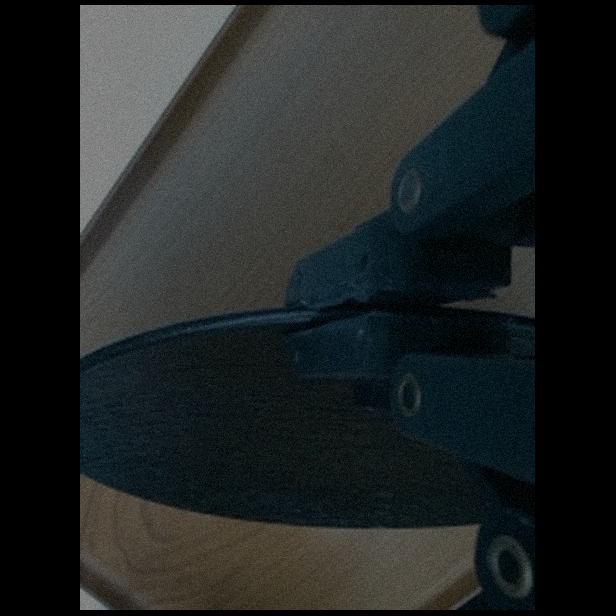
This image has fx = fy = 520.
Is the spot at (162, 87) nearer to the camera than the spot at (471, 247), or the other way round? The spot at (471, 247)
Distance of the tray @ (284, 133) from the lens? About 232 mm
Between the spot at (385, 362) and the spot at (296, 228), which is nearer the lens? The spot at (385, 362)
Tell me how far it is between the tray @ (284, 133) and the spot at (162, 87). About 57 mm
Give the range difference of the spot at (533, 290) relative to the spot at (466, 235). About 154 mm
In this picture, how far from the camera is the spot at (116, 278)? About 253 mm
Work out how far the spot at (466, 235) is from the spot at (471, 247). About 3 mm
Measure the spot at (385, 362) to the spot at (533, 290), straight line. About 179 mm
